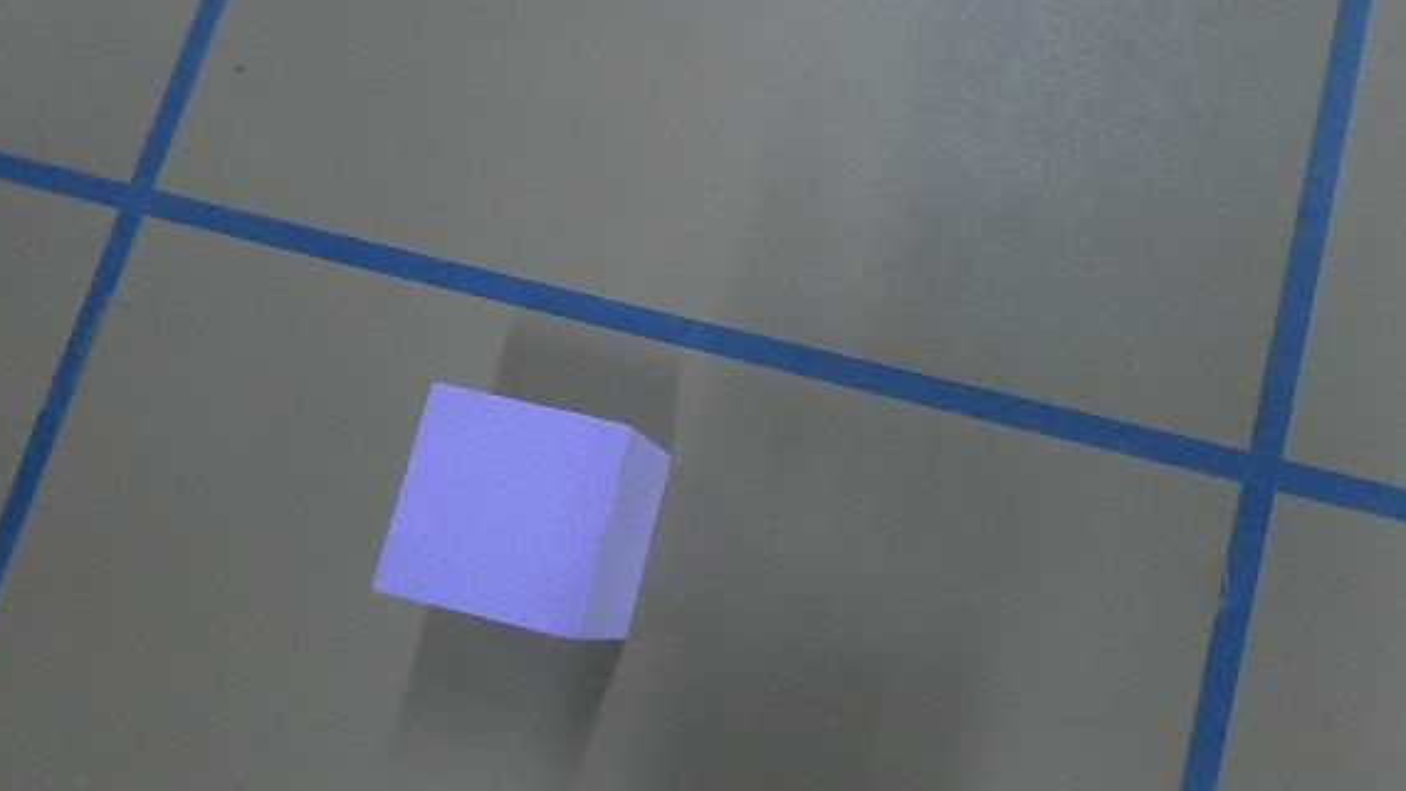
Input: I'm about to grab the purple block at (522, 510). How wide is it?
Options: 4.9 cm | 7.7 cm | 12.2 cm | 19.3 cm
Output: 7.7 cm
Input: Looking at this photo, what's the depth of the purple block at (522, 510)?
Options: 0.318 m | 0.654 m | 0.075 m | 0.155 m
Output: 0.318 m
